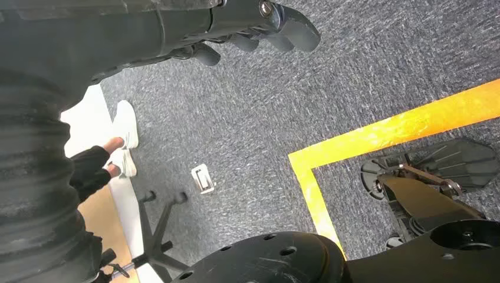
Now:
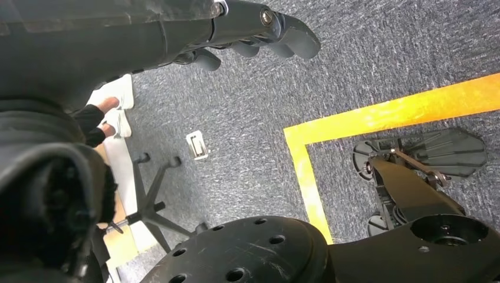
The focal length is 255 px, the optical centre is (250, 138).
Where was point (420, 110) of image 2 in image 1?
[423, 123]
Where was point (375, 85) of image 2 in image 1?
[374, 103]
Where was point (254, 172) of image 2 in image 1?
[262, 202]
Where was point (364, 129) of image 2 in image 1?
[369, 147]
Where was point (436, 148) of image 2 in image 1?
[445, 160]
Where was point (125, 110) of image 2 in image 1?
[130, 149]
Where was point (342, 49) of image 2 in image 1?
[338, 71]
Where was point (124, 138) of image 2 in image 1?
[130, 178]
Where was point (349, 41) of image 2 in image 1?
[344, 64]
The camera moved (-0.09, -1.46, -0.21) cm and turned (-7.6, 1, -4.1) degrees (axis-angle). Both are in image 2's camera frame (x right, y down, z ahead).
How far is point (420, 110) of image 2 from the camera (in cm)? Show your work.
Same point in image 1: (423, 123)
Lens distortion: small
Corrected for the turn = (423, 123) rotated by (7.6, -1, 4.1) degrees = (421, 101)
Shift in y = 101 - 110 = -9 px, too small to triangulate
Estimated depth ≈ 47.0 cm
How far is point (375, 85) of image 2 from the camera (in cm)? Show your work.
Same point in image 1: (374, 103)
Lens distortion: small
Corrected for the turn = (374, 103) rotated by (7.6, -1, 4.1) degrees = (375, 77)
Shift in y = 77 - 85 = -8 px, too small to triangulate
Estimated depth ≈ 51.2 cm
